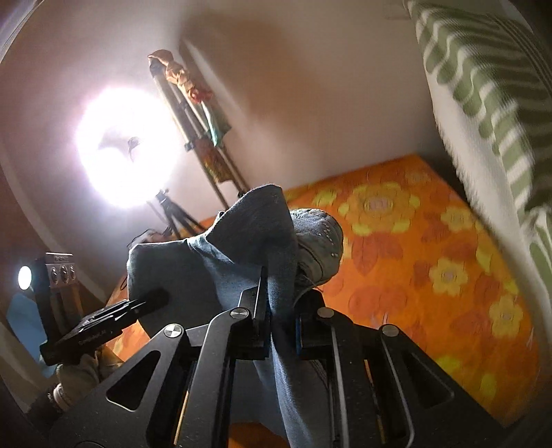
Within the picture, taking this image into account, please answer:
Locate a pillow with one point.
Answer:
(483, 86)

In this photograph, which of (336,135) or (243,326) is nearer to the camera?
(243,326)

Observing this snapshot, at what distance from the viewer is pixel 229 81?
0.429 metres

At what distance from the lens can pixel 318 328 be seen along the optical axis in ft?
0.229

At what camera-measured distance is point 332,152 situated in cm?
53.2

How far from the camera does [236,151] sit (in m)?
0.551

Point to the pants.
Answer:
(242, 248)

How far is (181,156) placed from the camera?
0.561 metres

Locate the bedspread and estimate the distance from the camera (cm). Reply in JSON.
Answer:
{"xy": [414, 276], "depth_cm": 26.0}

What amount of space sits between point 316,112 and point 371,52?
0.700 ft

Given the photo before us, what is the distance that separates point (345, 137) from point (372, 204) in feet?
0.658

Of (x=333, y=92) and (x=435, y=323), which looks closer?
(x=435, y=323)

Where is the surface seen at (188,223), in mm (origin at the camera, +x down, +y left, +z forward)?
(10, 242, 543)

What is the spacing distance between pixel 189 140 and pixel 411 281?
1.735 feet

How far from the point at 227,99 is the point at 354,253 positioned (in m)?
0.457

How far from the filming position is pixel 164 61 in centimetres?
31.9

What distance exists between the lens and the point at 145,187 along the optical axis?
1.526 feet

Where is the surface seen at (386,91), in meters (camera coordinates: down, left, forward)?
(-0.318, -0.267, 0.404)

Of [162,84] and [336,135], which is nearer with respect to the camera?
[162,84]

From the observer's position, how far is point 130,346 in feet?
1.230
